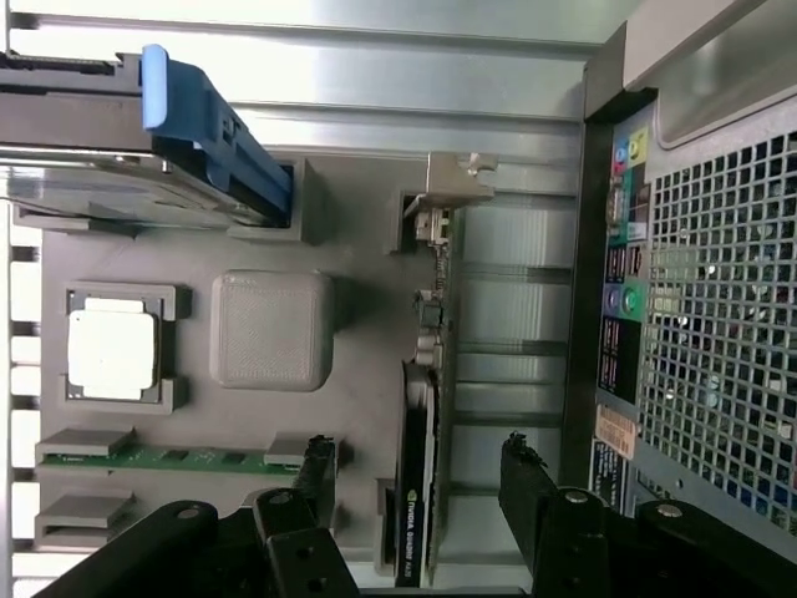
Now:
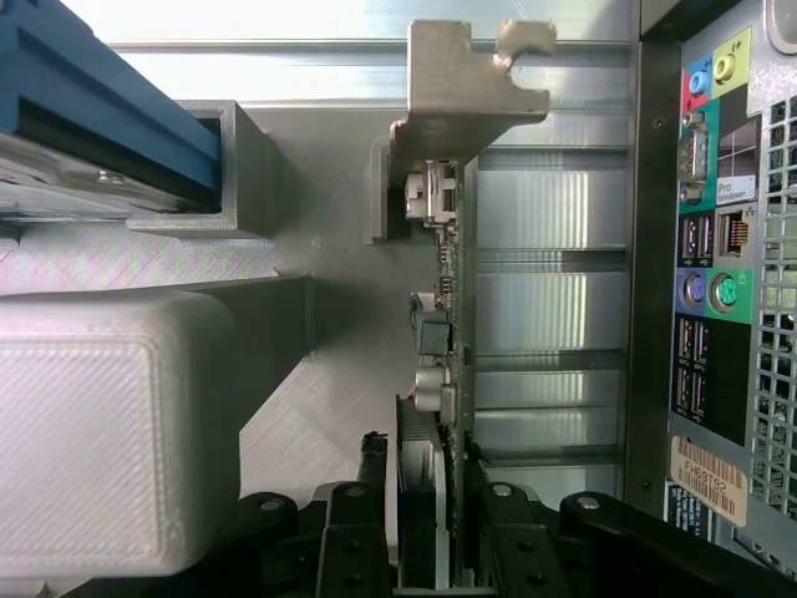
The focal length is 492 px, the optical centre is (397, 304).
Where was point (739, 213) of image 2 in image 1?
[638, 247]
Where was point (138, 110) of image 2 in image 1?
[262, 169]
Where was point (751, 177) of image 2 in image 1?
[644, 224]
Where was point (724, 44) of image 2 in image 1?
[635, 132]
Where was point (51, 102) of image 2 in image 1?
[237, 174]
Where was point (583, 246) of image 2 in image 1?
[541, 264]
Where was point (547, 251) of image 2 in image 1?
[515, 266]
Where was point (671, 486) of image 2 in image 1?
[596, 442]
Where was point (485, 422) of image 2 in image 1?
[464, 391]
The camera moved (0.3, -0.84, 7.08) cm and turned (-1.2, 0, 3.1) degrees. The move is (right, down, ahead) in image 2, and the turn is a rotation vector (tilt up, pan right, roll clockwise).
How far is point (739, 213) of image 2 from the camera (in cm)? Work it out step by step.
Match in image 1: (638, 247)
Lens distortion: small
With the camera's turn undone = (638, 247) rotated by (1.2, 0, -3.1) degrees = (635, 224)
Parallax in x = 635 − 739 = -104 px
Pixels from centre = 635 − 397 = 238 px
Depth = (focal length × move right − pixels from centre × move ahead) ÷ parallax = (492 × 0.3 − 238 × 7.08) ÷ (-104) = (147.6 − 1685.04) ÷ (-104) = -1537.44 ÷ (-104) = 14.8 cm
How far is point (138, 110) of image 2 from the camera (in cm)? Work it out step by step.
Match in image 1: (262, 169)
Lens distortion: small
With the camera's turn undone = (262, 169) rotated by (1.2, 0, -3.1) degrees = (254, 165)
Parallax in x = 254 − 138 = 116 px
Pixels from centre = 254 − 397 = -143 px
Depth = (focal length × move right − pixels from centre × move ahead) ÷ parallax = (492 × 0.3 − (-143) × 7.08) ÷ 116 = (147.6 − (-1012.44)) ÷ 116 = 1160.04 ÷ 116 = 10.0 cm
